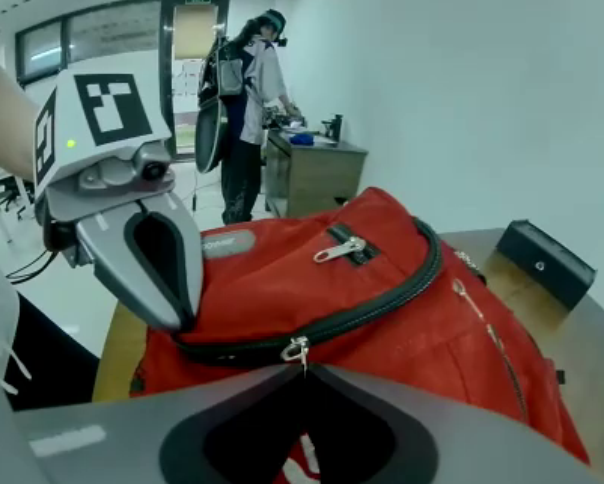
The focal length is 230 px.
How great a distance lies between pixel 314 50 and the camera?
5.742 feet

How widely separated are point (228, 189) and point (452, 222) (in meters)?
1.324

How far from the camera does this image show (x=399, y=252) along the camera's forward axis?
161mm

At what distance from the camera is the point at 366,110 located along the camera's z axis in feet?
4.089

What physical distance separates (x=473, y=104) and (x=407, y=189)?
48.3 centimetres

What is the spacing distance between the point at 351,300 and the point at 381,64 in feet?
4.699

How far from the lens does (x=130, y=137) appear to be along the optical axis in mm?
144

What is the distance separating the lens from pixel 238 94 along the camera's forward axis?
1.252m

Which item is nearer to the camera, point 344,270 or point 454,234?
point 344,270

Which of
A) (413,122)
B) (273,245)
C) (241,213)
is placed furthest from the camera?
(241,213)

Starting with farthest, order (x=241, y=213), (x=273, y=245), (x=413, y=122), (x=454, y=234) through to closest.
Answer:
(x=241, y=213)
(x=413, y=122)
(x=454, y=234)
(x=273, y=245)

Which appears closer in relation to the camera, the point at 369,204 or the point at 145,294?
the point at 145,294

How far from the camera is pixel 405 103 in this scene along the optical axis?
0.958 meters

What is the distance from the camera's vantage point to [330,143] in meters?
1.349

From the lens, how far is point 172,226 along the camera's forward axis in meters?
0.182

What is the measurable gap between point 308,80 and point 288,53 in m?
0.868

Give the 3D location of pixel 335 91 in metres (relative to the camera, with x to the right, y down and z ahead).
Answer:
(0.241, -1.138, 1.546)

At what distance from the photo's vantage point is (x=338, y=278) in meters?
0.157

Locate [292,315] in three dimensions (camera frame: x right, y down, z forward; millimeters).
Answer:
(-6, 48, 142)

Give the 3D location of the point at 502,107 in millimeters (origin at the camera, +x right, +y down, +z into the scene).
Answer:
(656, -458, 545)

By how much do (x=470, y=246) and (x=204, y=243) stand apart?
54.5cm

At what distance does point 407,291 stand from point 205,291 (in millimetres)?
149

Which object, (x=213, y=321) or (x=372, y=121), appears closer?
(x=213, y=321)
